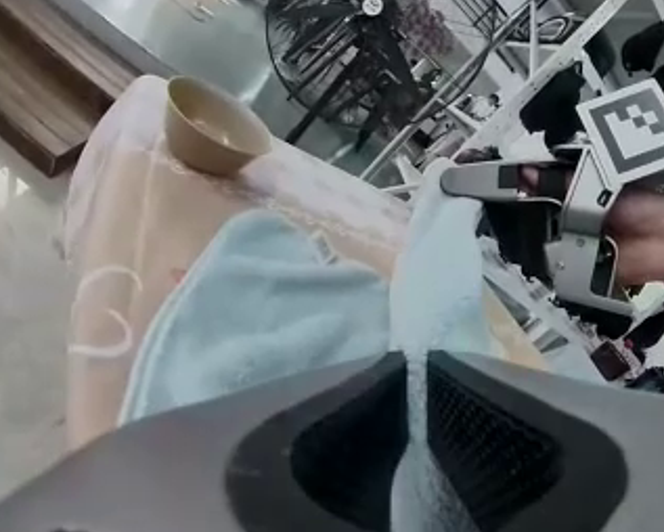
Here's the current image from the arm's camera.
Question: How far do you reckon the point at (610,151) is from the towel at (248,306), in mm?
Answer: Approx. 256 mm.

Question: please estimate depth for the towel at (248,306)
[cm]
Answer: Approx. 21.1 cm.

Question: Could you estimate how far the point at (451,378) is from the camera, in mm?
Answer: Approx. 94 mm.

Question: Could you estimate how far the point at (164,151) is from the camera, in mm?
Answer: Approx. 274 mm.

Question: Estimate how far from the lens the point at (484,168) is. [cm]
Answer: Approx. 21.6 cm.

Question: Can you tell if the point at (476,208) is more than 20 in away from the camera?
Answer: Nope.

